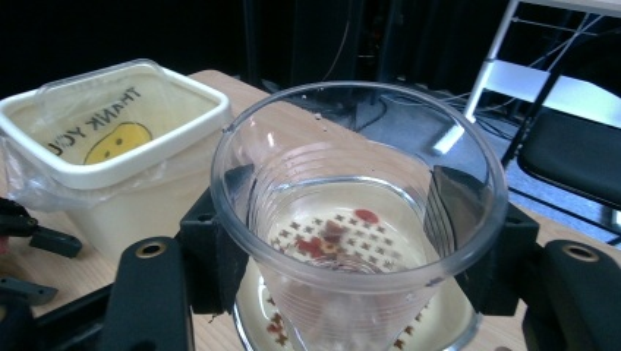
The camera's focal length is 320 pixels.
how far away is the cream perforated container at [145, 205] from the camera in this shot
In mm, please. 269 mm.
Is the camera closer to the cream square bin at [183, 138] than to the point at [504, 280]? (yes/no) No.
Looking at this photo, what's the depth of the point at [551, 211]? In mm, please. 1265 mm.
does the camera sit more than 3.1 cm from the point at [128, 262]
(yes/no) Yes.
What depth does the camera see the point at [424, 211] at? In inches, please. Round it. 5 in.
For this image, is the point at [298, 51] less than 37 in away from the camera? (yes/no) No.
